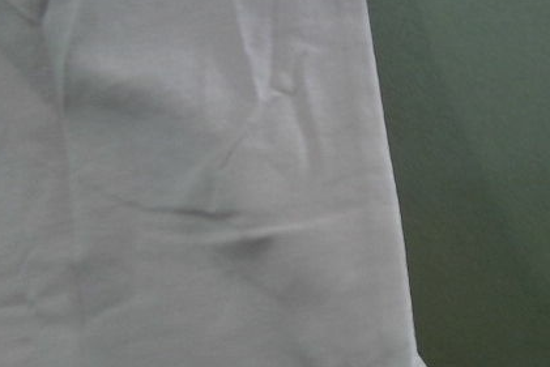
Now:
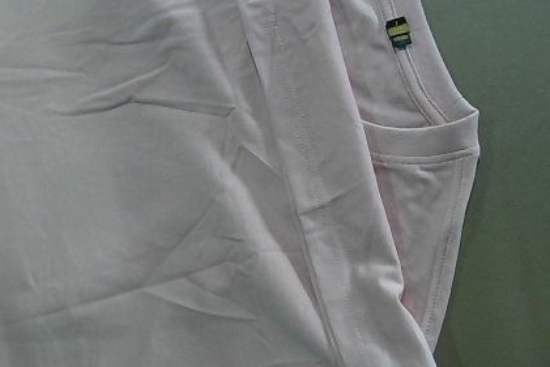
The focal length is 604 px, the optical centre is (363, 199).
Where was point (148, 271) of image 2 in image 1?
out of view
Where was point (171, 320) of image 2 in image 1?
out of view
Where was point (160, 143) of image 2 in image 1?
out of view
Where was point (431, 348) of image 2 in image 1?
out of view
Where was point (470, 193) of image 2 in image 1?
out of view
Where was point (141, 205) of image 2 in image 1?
out of view
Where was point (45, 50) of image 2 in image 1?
out of view
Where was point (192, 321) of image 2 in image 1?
out of view
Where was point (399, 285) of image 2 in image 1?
out of view
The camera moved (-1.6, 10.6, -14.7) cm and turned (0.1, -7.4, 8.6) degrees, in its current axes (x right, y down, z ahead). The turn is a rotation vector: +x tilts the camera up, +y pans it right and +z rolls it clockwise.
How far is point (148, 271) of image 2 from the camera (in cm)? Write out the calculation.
In image 1: out of view, so can't triangulate
Estimated depth ≈ 37.2 cm
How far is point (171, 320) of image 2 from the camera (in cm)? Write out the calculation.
In image 1: out of view, so can't triangulate
Estimated depth ≈ 36.8 cm
